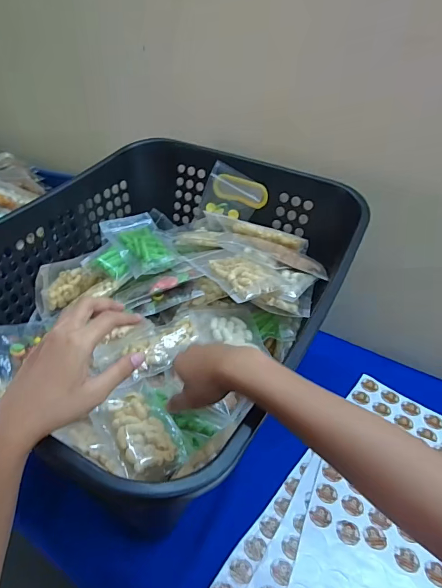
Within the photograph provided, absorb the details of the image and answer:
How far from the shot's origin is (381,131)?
0.636 m

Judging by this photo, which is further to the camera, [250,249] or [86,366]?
[250,249]

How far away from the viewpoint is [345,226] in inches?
23.93

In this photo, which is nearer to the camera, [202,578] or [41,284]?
[202,578]

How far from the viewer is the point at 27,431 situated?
22.6 cm

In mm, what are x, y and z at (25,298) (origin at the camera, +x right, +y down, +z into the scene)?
(-319, 9, 563)

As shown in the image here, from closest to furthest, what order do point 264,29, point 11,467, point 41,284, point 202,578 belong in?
point 11,467 < point 202,578 < point 41,284 < point 264,29

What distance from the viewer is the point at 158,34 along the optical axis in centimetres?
70.2

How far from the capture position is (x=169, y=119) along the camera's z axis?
75.4 cm

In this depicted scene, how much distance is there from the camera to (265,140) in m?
0.726

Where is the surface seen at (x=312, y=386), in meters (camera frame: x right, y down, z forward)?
(0.067, 0.075, 0.297)

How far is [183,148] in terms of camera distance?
69.6cm

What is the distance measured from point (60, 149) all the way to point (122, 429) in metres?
0.887

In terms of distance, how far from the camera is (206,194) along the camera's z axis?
0.715 m

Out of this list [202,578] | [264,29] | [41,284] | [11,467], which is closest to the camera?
[11,467]

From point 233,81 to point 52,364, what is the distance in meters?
0.634

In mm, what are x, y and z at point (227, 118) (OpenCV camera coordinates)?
(1, -311, 730)

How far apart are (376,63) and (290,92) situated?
12.9cm

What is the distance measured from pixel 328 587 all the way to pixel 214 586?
0.508ft

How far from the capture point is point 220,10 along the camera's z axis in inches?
26.74

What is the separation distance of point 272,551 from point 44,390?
454mm

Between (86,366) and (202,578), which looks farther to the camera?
(202,578)

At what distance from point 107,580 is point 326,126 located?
0.773 metres
